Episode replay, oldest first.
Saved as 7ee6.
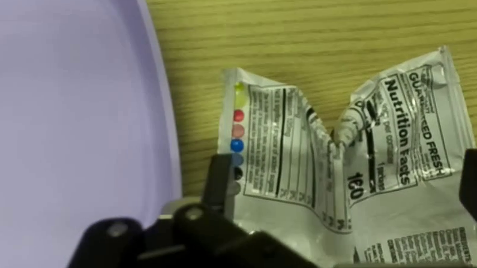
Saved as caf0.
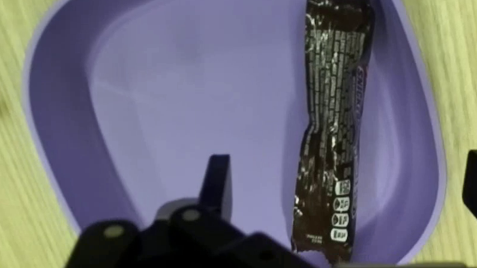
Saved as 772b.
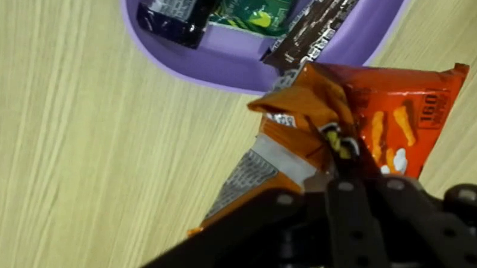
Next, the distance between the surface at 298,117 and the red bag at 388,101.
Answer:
About 3.3 centimetres
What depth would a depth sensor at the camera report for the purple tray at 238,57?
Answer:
About 32.7 centimetres
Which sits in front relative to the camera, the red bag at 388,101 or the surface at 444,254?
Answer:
The surface at 444,254
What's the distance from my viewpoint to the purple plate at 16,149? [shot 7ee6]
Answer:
About 20.3 centimetres
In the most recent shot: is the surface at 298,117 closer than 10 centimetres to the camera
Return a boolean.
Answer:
False
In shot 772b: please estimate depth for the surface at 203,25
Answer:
About 29.1 centimetres
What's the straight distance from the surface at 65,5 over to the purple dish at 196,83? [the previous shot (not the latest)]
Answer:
About 7.0 centimetres
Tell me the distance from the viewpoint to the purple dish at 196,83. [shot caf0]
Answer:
About 22.8 centimetres
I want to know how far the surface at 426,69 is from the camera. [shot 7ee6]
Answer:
About 16.2 centimetres
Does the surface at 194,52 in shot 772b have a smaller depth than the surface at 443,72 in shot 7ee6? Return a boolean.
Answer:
False
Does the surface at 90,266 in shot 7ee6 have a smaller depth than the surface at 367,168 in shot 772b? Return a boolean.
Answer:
True
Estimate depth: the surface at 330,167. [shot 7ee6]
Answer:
About 15.5 centimetres
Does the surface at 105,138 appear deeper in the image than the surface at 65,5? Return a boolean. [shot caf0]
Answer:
True
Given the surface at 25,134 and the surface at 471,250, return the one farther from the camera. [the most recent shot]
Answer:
The surface at 25,134
